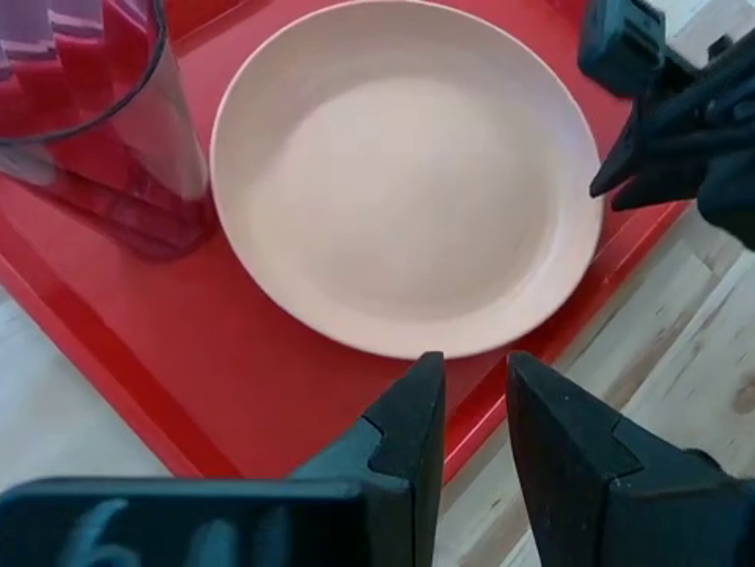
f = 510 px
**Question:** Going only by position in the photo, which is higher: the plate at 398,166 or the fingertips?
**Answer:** The plate at 398,166.

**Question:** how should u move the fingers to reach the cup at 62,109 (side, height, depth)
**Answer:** Left: 17.4 cm, up: 5.3 cm, forward: 13.7 cm.

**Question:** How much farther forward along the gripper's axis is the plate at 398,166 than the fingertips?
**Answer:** 26.4 cm.

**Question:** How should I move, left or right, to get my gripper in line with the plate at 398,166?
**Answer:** Left.

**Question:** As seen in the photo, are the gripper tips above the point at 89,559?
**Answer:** Yes.

